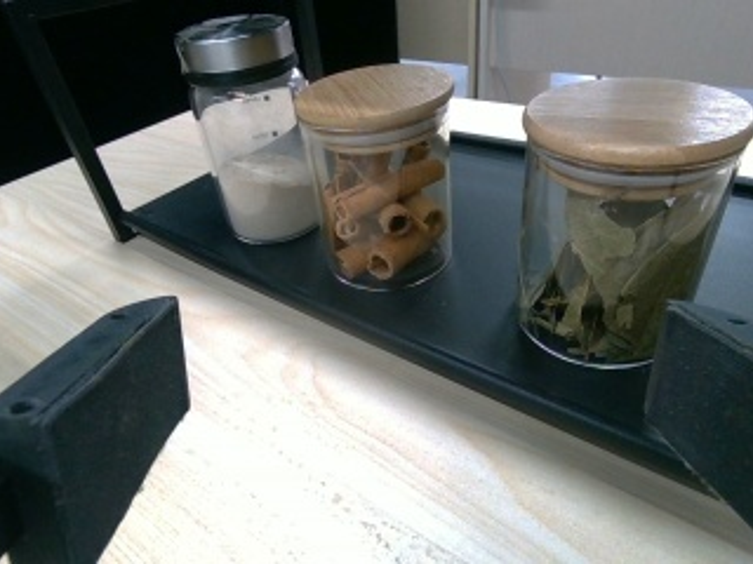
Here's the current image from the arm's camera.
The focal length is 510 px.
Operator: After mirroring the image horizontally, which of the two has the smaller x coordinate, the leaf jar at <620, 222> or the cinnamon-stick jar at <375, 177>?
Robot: the leaf jar
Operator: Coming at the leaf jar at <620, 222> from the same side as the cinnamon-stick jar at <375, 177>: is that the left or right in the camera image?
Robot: left
